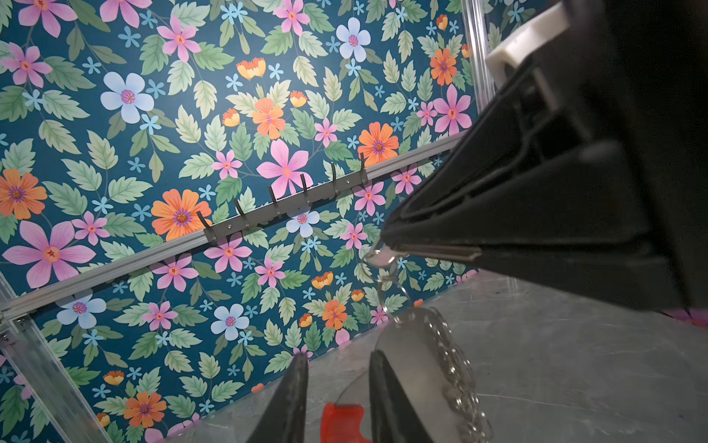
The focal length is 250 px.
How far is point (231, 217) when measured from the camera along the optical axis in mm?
556

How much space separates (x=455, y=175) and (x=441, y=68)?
2.448 ft

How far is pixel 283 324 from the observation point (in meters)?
0.657

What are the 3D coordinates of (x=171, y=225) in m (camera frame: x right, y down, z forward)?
(-0.375, 0.001, 0.553)

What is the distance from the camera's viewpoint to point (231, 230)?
1.833 feet

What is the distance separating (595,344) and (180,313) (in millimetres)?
866

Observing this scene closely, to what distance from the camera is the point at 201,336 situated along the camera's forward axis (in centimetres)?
60.3

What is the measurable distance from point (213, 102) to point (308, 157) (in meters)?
0.230

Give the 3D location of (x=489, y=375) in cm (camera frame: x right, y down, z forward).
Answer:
(28.8, 27.0, 47.0)

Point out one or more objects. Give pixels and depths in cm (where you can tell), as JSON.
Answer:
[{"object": "keyring", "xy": [417, 353]}, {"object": "red inner strip", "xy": [342, 418]}, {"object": "small silver key", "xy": [378, 257], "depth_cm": 10.9}]

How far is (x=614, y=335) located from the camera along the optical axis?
46.5 centimetres

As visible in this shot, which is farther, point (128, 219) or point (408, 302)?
point (408, 302)

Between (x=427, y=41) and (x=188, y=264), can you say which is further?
(x=427, y=41)

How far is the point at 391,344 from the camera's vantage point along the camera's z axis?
160mm

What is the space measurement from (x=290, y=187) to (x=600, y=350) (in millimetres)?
689

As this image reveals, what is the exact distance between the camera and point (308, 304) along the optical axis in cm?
66.9

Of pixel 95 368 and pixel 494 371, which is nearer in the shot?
pixel 494 371

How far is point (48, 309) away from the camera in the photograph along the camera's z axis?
20.18 inches
